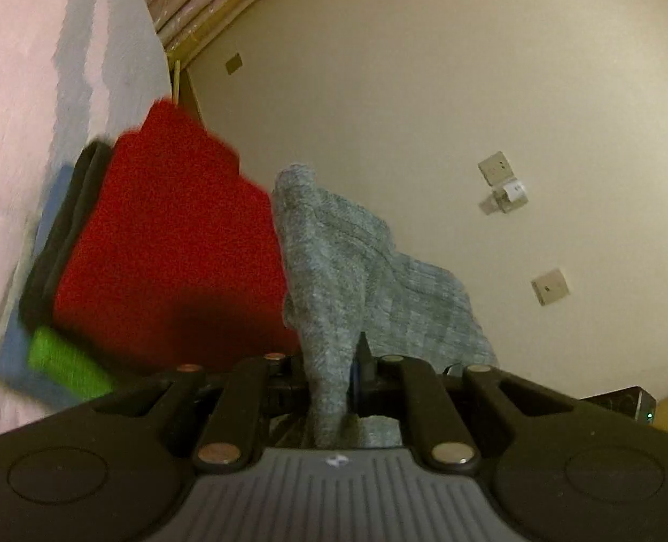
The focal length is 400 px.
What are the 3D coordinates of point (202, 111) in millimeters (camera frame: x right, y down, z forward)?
(-507, -602, 1388)

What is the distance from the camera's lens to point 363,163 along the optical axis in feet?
3.864

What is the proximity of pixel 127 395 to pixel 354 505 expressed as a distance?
5.6 cm

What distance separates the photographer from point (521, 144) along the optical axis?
995 mm

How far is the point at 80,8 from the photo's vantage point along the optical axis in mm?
456

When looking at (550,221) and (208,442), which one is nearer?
(208,442)

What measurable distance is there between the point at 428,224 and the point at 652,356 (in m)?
0.810

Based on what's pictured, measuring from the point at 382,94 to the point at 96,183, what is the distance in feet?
3.401

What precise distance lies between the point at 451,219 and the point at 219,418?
109.6 cm

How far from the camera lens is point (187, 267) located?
0.257 meters

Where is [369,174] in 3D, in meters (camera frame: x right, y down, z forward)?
(0.106, -0.290, 1.176)

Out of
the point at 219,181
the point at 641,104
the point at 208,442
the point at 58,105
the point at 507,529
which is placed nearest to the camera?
the point at 507,529

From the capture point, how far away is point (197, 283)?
259mm

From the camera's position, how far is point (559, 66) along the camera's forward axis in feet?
3.007

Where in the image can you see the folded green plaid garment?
(344, 287)

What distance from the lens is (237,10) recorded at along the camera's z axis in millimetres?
1179

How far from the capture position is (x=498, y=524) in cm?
4.5

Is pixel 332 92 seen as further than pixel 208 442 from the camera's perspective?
Yes
